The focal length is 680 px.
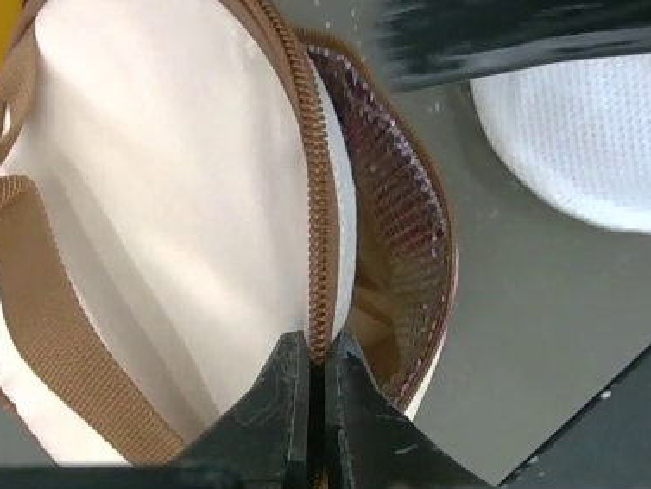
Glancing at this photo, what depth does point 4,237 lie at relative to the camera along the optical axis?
0.171 metres

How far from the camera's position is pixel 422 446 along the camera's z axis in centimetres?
8.5

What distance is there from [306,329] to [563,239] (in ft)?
0.911

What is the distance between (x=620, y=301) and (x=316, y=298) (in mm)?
298

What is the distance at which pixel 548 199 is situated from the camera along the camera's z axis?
349 mm

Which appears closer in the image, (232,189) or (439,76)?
(439,76)

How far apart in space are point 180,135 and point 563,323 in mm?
289

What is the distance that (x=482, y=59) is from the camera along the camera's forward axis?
0.098 m

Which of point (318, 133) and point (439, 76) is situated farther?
point (318, 133)

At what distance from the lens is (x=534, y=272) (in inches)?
14.99

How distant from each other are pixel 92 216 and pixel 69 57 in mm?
40

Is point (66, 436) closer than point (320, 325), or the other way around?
point (320, 325)

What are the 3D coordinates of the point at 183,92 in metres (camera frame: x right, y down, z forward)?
(-0.031, -0.033, 0.149)

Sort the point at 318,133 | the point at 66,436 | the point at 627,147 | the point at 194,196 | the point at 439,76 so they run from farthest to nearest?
the point at 627,147 > the point at 66,436 > the point at 194,196 > the point at 318,133 > the point at 439,76

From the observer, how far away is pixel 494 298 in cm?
38.1

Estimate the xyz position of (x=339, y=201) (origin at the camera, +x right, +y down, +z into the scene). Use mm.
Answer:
(3, -8, 128)

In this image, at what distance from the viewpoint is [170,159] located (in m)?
0.152

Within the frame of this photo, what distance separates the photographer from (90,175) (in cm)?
16.3

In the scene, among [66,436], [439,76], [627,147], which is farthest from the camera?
[627,147]

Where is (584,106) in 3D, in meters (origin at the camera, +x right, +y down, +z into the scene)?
(0.121, -0.064, 0.317)

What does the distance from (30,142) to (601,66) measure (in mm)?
252

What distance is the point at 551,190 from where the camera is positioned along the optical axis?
34.3cm
